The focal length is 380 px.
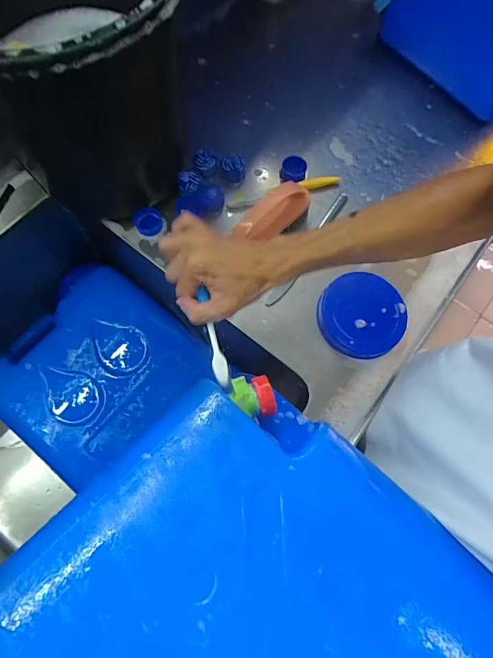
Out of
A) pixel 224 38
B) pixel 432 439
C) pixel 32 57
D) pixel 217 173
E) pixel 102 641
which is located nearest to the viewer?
pixel 102 641

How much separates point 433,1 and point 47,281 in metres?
0.778

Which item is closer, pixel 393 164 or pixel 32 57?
pixel 32 57

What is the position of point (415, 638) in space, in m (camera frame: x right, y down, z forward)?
(0.115, 0.210, 0.261)

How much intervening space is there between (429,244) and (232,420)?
0.258 metres

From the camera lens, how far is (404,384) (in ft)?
1.529

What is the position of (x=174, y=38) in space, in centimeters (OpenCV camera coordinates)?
(-8.5, -34.3, 45.3)

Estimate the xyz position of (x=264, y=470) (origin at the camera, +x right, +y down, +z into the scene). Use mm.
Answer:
(15, 116, 314)

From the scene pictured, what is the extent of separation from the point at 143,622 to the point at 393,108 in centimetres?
77.4

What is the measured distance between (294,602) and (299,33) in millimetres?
938

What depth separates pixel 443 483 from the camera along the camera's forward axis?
0.340 metres

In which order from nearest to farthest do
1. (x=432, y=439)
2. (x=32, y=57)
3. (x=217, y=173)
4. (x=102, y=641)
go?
(x=102, y=641), (x=32, y=57), (x=432, y=439), (x=217, y=173)

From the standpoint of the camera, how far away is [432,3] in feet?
1.911

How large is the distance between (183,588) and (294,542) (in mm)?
87

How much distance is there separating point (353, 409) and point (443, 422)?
0.136 meters

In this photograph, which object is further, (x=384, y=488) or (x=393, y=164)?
(x=393, y=164)

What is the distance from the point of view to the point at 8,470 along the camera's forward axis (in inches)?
28.96

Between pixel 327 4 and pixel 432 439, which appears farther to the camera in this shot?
pixel 327 4

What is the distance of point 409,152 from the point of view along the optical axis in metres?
0.639

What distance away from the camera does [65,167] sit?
1.631 ft

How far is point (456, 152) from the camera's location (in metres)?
0.643

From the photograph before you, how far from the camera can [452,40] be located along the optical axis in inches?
24.35

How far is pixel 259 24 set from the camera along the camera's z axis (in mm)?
749
